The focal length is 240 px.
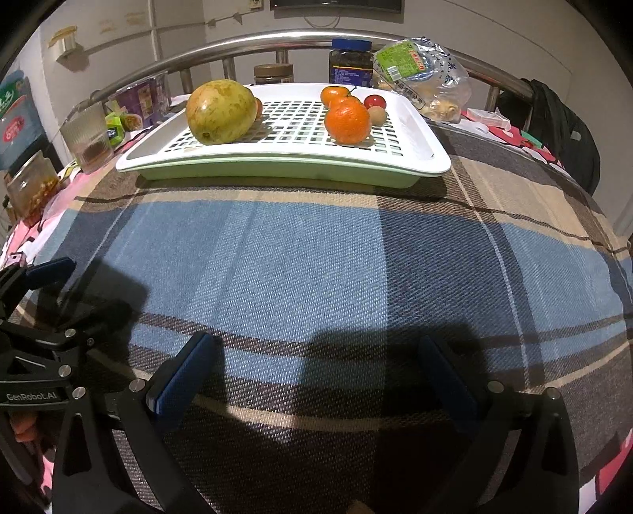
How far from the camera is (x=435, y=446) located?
77 mm

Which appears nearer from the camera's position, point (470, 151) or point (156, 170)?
point (156, 170)

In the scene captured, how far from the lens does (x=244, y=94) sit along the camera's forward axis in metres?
0.180

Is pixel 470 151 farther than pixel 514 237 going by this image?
Yes

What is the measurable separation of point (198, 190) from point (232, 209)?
0.049 m

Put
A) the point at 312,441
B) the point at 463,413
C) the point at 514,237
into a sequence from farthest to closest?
the point at 514,237, the point at 312,441, the point at 463,413

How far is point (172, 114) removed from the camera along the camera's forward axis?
318 millimetres

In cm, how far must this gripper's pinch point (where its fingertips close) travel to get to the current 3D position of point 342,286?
2.8

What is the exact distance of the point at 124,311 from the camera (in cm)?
11.2

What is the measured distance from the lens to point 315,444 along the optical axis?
82mm

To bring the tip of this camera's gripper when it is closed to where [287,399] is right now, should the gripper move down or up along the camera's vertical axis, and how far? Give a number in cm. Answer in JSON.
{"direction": "down", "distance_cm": 2.3}

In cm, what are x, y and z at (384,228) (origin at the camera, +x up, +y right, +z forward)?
(2.4, 4.7, 15.7)

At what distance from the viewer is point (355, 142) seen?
0.200 m

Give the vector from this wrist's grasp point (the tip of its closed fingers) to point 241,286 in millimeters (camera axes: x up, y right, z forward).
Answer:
(24, -42, 1)

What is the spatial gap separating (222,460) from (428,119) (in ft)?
1.510

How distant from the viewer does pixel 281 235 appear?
15.3 centimetres

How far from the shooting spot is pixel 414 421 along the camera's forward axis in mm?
86

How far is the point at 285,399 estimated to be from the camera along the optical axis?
9.5cm

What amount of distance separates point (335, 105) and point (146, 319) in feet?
0.738

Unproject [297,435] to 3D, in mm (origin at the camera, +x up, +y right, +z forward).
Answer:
(-73, -7, 84)

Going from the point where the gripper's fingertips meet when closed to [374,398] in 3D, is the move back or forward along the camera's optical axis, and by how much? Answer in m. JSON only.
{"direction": "back", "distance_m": 0.035}

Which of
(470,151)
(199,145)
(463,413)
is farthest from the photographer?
(470,151)

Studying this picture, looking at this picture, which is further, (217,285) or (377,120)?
(377,120)

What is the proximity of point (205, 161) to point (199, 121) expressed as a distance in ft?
0.168

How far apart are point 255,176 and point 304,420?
0.589 feet

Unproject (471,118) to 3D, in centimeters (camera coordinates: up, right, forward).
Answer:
(30.8, 33.4, 36.7)

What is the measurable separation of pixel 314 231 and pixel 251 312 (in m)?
0.065
